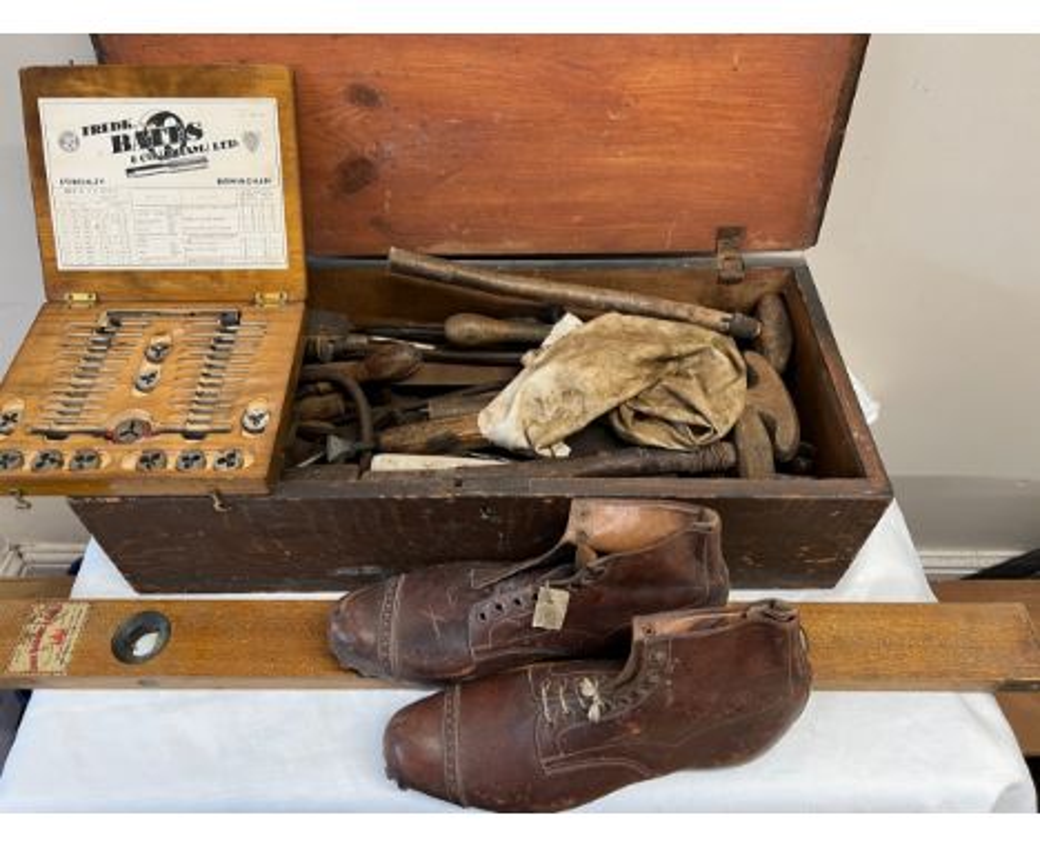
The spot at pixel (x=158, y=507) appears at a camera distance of 1.08 metres.
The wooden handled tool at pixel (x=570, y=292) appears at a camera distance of 1.23 metres.
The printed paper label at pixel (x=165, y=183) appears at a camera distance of 1.16 metres.
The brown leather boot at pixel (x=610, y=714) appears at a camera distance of 1.01 metres.
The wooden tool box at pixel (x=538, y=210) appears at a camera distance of 1.24 metres.
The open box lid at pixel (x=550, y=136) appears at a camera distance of 1.19 metres.
